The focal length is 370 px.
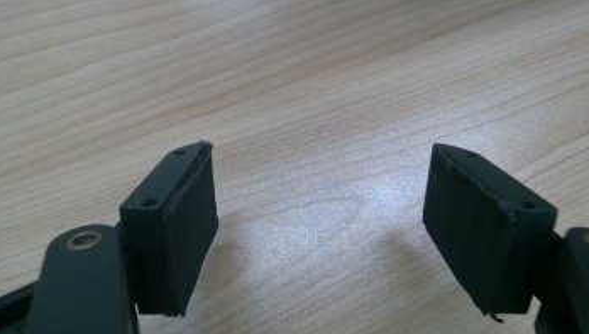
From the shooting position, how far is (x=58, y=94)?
0.14 meters

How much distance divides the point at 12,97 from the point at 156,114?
58mm

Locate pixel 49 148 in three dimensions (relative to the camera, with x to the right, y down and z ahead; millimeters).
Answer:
(-87, -7, 131)

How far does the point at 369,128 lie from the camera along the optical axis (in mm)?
136

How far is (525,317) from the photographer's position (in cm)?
10.2

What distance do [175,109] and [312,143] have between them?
0.176 feet

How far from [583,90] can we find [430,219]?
94 mm

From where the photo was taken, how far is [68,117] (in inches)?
5.43

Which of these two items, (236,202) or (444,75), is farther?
(444,75)

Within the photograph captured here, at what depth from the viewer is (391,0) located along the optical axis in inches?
6.73

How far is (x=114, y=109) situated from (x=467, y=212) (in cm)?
12.6

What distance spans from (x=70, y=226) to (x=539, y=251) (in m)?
0.13

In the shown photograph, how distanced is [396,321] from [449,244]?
0.03 meters

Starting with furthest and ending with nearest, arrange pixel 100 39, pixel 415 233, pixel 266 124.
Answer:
pixel 100 39, pixel 266 124, pixel 415 233

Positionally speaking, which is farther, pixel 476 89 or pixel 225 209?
pixel 476 89

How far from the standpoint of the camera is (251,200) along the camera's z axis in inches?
4.77

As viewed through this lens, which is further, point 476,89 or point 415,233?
point 476,89

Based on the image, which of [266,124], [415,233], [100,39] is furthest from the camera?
[100,39]

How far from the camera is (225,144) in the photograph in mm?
132

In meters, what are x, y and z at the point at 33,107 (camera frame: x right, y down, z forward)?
(-0.099, -0.023, 0.140)

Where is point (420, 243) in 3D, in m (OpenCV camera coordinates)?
(0.039, 0.024, 0.114)

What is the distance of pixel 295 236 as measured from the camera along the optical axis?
0.378 feet

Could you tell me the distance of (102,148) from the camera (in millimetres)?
131
